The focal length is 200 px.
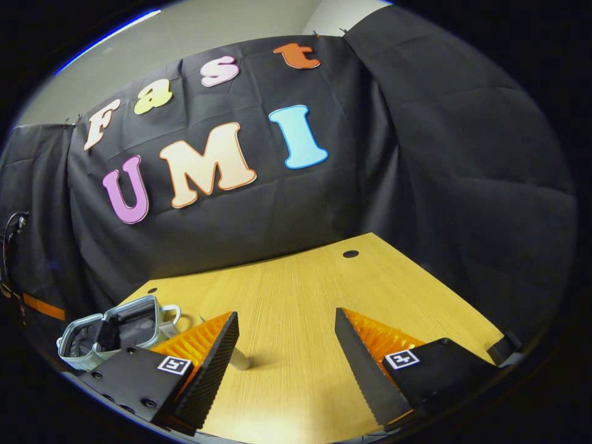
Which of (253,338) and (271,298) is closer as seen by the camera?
(253,338)

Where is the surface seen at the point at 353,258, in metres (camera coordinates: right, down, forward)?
(0.191, 0.136, 0.622)

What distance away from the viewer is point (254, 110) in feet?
2.288

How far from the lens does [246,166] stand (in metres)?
0.719

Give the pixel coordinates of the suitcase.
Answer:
(126,327)

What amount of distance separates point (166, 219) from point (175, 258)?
0.208m

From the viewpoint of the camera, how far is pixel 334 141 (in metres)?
0.711

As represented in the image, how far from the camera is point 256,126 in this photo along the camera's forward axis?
27.76 inches

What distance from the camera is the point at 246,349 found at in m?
0.323

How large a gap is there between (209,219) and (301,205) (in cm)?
36.8

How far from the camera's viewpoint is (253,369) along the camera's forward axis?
0.868 feet

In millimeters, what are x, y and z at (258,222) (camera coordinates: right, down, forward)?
(-146, 1, 751)

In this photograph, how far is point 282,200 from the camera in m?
0.740

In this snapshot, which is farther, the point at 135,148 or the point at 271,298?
the point at 135,148

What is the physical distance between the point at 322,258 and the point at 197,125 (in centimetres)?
81.3

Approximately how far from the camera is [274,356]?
29.6 centimetres

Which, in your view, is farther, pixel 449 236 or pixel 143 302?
pixel 449 236

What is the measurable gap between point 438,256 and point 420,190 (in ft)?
1.103
